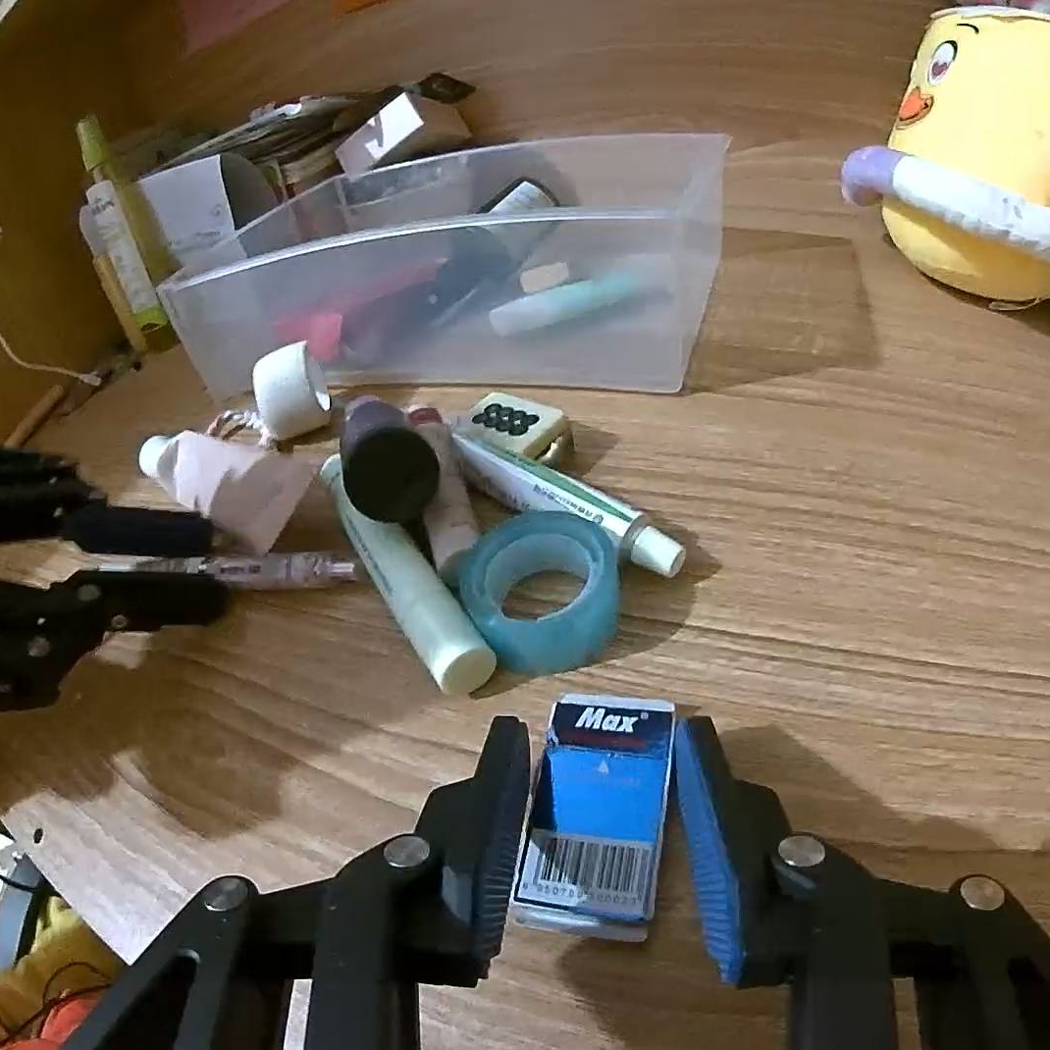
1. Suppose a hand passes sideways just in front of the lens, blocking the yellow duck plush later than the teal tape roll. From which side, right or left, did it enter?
left
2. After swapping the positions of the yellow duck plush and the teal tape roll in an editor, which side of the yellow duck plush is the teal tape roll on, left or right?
right
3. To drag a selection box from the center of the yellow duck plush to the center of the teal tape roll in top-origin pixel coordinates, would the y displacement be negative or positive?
positive
